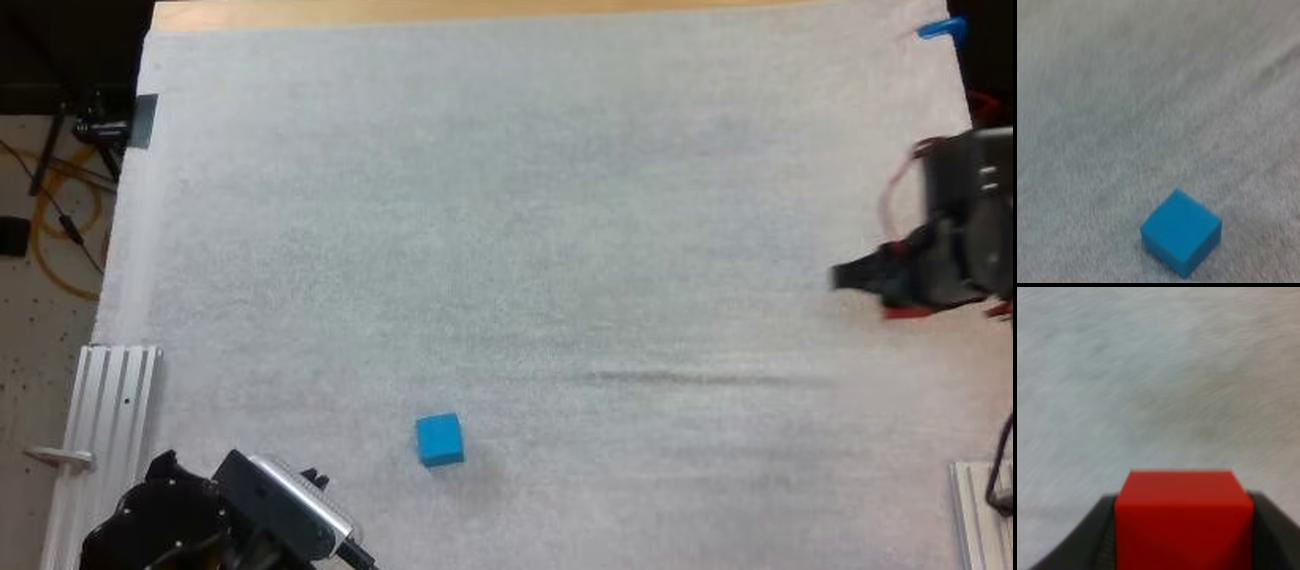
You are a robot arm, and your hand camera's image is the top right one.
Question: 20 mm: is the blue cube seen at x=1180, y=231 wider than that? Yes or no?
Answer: yes

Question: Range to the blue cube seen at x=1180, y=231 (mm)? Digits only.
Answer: 286

